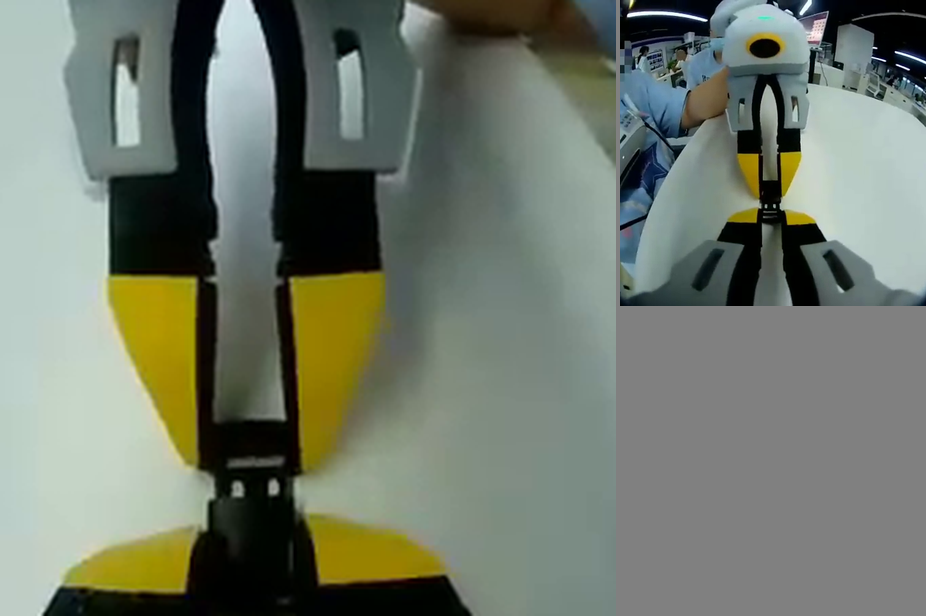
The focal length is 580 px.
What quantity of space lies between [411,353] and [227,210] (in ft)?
0.282

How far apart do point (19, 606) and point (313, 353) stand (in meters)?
0.094

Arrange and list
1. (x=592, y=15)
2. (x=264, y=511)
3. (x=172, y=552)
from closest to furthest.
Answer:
(x=172, y=552)
(x=264, y=511)
(x=592, y=15)

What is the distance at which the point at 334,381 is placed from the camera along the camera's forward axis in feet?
0.412

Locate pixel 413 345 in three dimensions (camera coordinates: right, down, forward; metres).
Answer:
(0.031, 0.011, 0.168)

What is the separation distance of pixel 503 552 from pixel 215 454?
0.247 ft

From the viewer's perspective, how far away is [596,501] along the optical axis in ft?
0.445

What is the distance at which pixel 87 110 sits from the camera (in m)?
0.111

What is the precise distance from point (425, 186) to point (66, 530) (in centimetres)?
17.1

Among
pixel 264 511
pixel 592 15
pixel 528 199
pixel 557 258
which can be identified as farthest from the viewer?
pixel 592 15

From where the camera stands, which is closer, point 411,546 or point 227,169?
point 411,546

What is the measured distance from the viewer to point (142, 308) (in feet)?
0.389

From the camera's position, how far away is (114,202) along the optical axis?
114 millimetres

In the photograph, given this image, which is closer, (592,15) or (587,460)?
(587,460)

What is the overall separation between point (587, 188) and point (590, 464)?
0.414 feet

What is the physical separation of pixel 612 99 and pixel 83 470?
1903 millimetres

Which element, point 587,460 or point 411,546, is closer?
point 411,546

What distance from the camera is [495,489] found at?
13.9 centimetres

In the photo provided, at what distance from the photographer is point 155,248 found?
117 millimetres

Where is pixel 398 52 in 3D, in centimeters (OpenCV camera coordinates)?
(2.0, -5.3, 11.2)

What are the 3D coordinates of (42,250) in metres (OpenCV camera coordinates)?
(-0.095, -0.020, 0.189)

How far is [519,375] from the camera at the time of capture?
16.1 centimetres

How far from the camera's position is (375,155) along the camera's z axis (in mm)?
115
